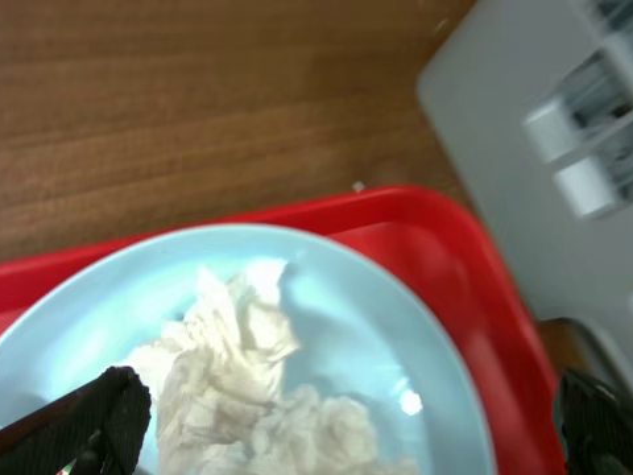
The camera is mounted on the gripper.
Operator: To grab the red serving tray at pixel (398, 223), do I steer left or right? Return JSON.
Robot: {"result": "right"}
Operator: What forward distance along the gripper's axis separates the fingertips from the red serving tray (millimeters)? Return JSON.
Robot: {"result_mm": 129}
